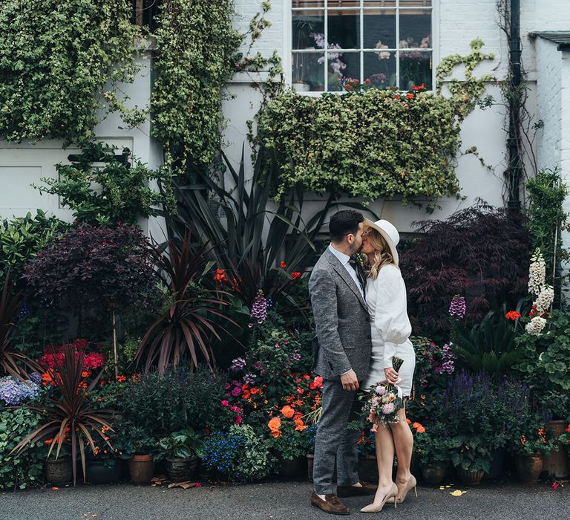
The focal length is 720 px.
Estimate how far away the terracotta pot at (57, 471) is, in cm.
540.6
